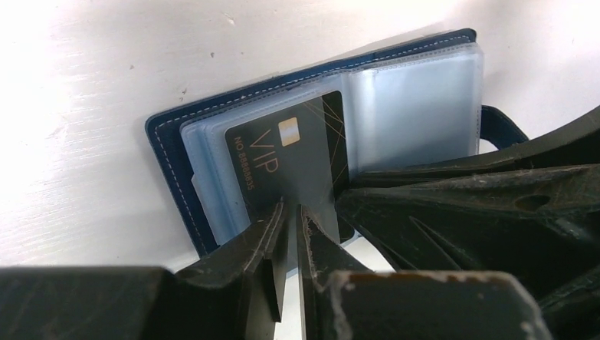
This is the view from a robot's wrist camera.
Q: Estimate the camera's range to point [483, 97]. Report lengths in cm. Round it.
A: 20 centimeters
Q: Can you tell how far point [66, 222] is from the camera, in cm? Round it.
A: 12 centimeters
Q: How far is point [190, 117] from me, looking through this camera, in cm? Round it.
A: 13 centimeters
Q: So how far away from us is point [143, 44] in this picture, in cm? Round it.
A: 11 centimeters
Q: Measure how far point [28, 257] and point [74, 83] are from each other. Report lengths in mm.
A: 68 millimeters
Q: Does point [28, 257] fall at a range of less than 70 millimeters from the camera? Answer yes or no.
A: no
